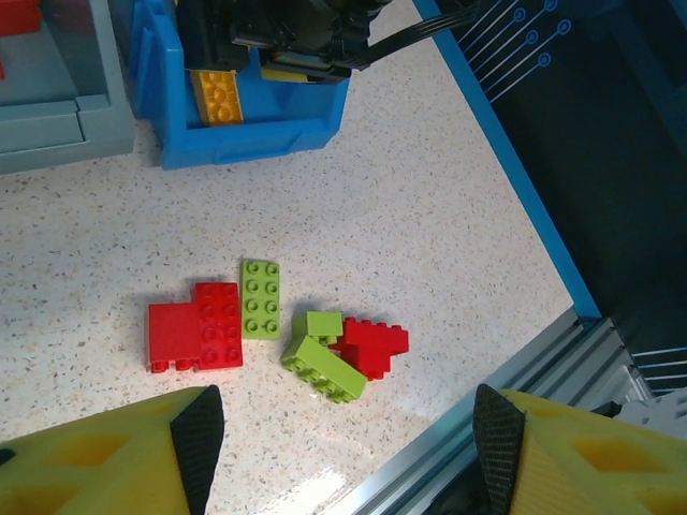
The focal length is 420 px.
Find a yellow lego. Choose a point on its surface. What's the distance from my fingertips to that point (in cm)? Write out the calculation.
Where the fingertips would meet: pixel (349, 410), depth: about 9.3 cm
Yellow lego: pixel (216, 90), depth: about 35.7 cm
Forward = object depth - fingertip depth = 35.7 - 9.3 = 26.4 cm
Right of the fingertips: about -11.0 cm
Down from the fingertips: about -17.7 cm
Total distance = sqrt(forward^2 + right^2 + down^2) = sqrt(26.4^2 + (-11.0)^2 + (-17.7)^2) = 33.6 cm
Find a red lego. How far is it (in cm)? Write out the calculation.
Location: (216, 299)
Edges: (216, 283), (220, 368)
Span in the image = sqrt((220 - 216)^2 + (368 - 283)^2) = 85 px
Real span: about 6.2 cm
Depth = focal length * real span / span in the image = 420 * 6.2 / 85 = 30.6 cm
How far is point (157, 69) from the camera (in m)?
0.28
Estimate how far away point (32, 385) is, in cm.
25.5
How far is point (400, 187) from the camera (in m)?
0.47
